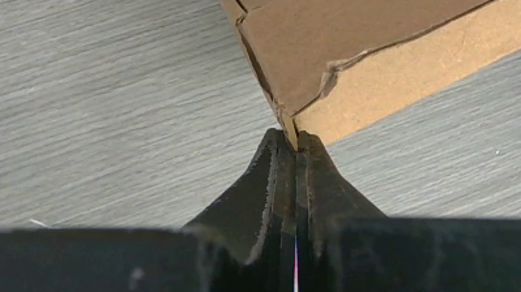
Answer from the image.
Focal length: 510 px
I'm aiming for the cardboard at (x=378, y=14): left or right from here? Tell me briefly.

To bring the tool in line with the cardboard at (x=378, y=14), nudge it right.

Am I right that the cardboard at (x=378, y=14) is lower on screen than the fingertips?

No.

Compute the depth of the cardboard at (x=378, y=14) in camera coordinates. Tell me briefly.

From the viewpoint of this photo, the cardboard at (x=378, y=14) is 152 mm away.

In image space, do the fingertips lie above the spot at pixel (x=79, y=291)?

Yes.

